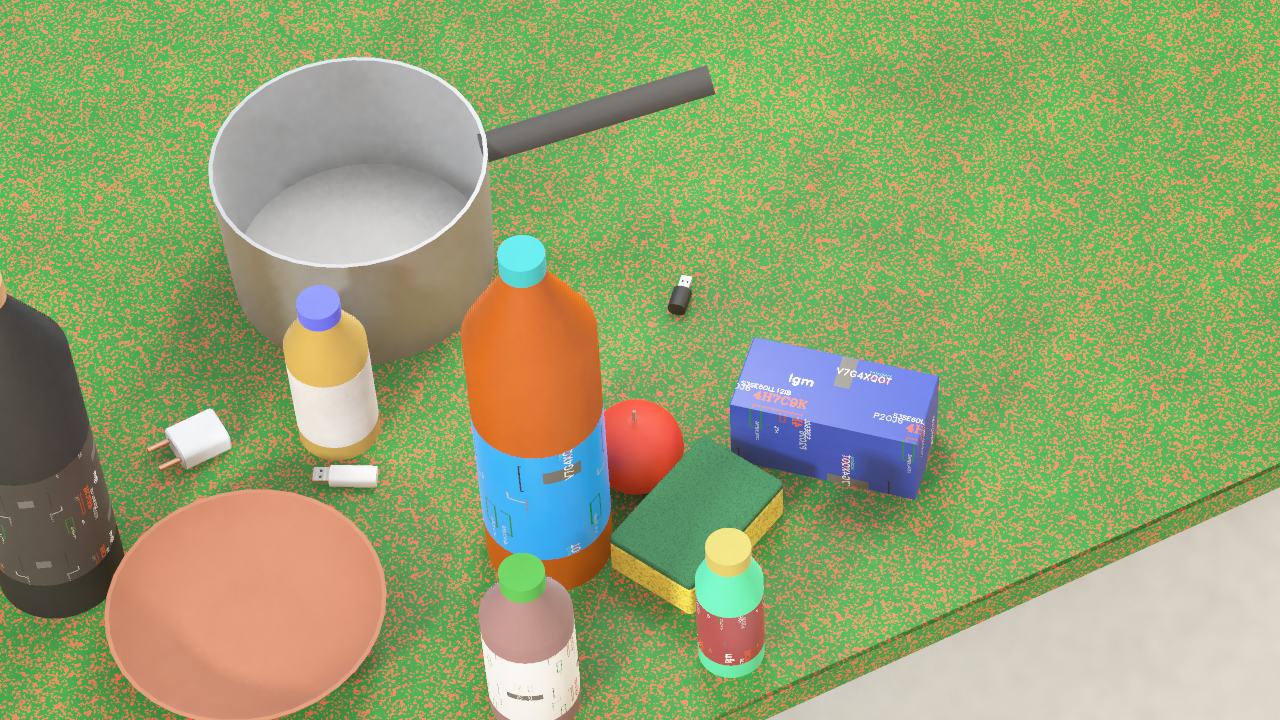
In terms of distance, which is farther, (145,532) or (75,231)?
(75,231)

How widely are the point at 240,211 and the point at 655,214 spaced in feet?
1.01

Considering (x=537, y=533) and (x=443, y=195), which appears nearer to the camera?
(x=537, y=533)

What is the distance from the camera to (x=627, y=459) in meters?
2.41

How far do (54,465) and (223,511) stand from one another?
0.17m

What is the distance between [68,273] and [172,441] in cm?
19.6

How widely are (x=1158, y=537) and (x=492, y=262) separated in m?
0.53

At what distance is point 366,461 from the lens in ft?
8.14

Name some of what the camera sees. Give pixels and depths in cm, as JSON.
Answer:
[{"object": "sponge", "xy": [691, 516], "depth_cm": 239.5}, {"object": "bottle", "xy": [330, 377], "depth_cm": 240.7}]

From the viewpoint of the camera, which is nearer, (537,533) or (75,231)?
(537,533)

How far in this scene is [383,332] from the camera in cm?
250.5

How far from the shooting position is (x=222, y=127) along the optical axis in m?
2.53

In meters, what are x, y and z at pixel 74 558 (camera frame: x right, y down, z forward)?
(-0.381, 0.134, 2.361)

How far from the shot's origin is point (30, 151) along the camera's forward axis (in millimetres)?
2674

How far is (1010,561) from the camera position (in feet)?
7.89

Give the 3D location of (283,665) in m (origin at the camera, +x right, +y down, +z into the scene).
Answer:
(-0.241, 0.207, 2.371)

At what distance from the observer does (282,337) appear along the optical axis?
2533 millimetres

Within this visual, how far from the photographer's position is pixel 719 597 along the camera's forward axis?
2.29 meters
